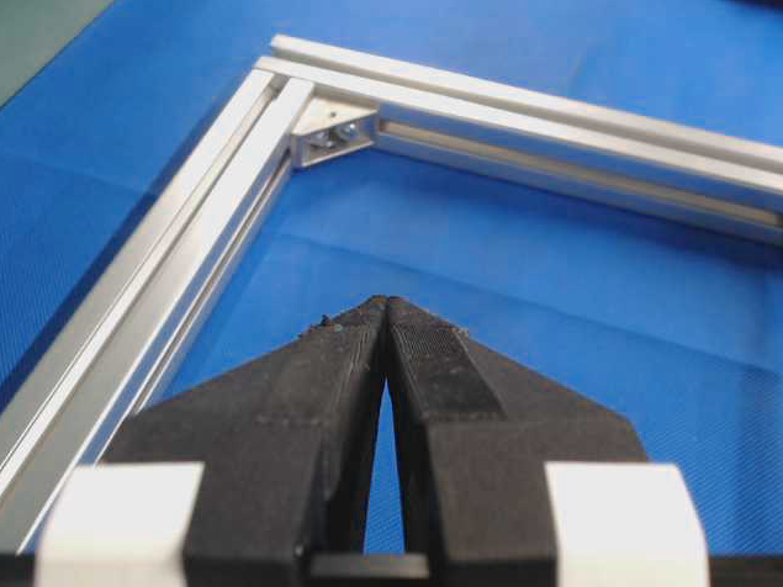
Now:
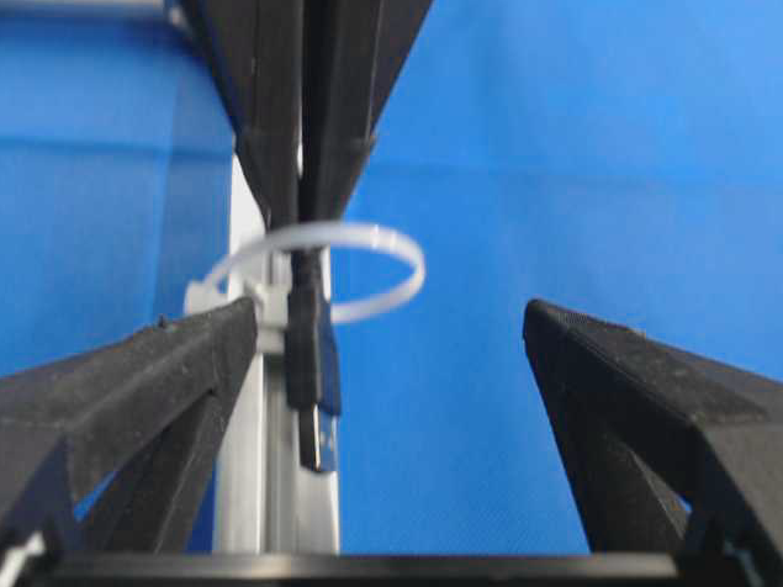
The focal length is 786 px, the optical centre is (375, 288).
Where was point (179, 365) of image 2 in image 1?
on the gripper
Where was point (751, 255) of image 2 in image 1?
out of view
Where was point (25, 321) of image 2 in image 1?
hidden
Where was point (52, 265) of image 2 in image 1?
[695, 478]
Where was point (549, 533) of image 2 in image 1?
out of view
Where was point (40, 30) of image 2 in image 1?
[651, 236]
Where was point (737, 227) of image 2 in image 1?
out of view
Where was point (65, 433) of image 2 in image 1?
on the gripper
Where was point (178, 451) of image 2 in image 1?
on the gripper
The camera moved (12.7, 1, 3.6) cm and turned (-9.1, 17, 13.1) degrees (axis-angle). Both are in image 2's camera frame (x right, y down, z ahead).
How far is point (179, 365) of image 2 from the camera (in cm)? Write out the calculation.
In image 1: it moves with the camera, so can't triangulate
Depth by eye ≈ 11.3 cm
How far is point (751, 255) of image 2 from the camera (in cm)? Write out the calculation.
In image 1: out of view, so can't triangulate
Depth by eye ≈ 28.4 cm
